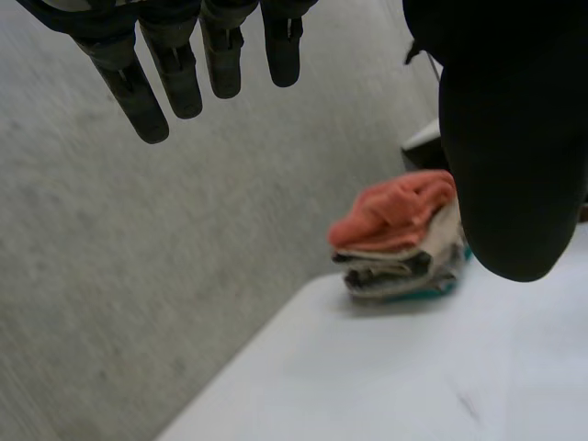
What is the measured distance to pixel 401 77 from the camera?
1.99m

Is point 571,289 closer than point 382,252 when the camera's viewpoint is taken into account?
Yes

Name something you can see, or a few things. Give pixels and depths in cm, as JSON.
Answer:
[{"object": "orange cloth", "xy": [396, 210], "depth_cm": 57.1}, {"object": "table", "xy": [441, 377], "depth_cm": 44.5}, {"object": "wall", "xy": [139, 275], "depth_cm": 67.5}]

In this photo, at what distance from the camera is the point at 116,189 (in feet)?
2.24

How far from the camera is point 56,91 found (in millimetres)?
646

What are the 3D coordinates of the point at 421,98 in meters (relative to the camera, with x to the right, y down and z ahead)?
(0.755, -0.748, 2.148)

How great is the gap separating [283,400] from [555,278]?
0.44 metres

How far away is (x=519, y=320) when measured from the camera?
0.47 m

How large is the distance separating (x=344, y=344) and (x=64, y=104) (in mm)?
660

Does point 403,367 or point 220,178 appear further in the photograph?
point 220,178

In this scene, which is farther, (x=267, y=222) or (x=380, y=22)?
(x=380, y=22)

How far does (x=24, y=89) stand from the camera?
608mm

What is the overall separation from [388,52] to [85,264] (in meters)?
1.86

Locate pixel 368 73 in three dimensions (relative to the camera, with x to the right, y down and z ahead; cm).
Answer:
(34.3, -69.9, 166.7)

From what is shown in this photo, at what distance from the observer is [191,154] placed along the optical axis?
83.0 centimetres

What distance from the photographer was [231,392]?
65.0cm

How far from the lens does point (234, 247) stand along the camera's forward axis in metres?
0.86

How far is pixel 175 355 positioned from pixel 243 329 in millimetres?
170
